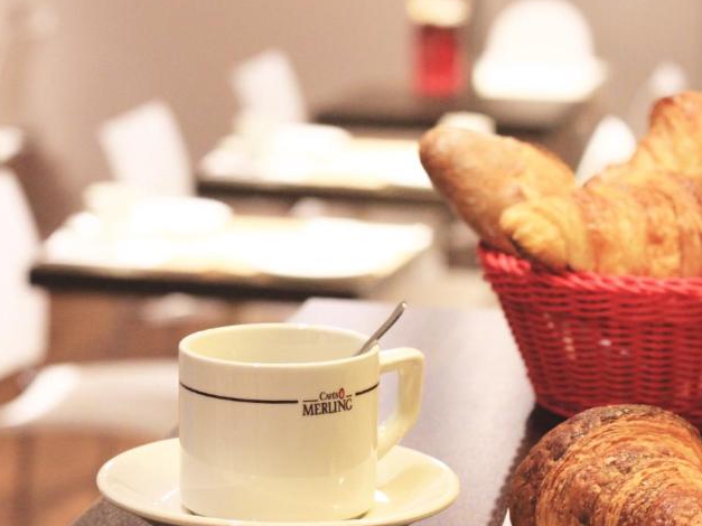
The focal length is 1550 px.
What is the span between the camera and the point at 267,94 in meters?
4.56

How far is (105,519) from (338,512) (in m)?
0.15

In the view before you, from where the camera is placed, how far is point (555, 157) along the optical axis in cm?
122

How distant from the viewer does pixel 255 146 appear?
3435 millimetres

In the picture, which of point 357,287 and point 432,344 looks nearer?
point 432,344

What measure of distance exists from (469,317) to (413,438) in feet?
1.26

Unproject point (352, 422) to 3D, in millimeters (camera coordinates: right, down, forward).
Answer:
(1, 85, 821)

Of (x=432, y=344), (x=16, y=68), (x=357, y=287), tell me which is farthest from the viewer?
(x=16, y=68)

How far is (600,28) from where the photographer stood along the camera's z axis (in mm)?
5430

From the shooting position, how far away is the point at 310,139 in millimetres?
3532

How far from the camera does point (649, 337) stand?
1.04 m

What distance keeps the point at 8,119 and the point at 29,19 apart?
41 centimetres

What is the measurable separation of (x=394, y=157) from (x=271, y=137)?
0.30 meters

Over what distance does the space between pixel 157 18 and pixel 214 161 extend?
96.1 inches

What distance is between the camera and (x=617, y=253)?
1.05 metres

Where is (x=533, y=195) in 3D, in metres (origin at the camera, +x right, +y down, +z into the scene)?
(0.13, -0.05, 1.12)

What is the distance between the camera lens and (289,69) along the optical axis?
5567mm

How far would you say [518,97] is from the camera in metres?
4.34

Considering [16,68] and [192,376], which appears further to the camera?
[16,68]

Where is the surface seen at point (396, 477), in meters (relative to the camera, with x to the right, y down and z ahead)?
(0.03, 0.13, 0.90)

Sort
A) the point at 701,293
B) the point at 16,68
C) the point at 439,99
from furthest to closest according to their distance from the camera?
the point at 16,68 → the point at 439,99 → the point at 701,293

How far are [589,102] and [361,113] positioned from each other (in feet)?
2.48

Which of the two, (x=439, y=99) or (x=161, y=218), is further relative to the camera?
(x=439, y=99)
